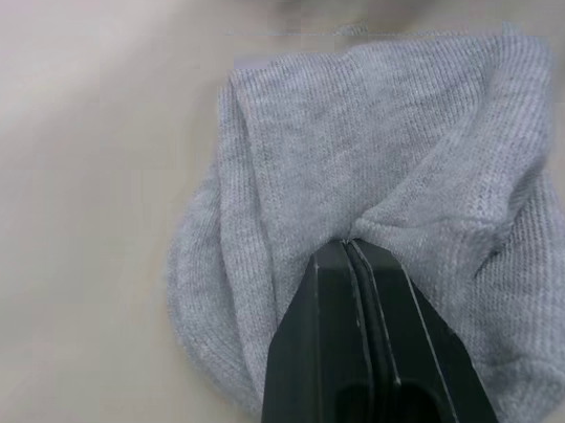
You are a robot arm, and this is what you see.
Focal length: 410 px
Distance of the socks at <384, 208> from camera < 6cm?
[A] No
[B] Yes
[A] No
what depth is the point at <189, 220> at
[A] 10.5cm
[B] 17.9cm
[A] 10.5cm
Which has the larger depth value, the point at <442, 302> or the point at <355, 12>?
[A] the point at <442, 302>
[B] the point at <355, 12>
[B] the point at <355, 12>
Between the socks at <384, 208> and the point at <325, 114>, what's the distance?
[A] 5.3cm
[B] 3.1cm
[B] 3.1cm
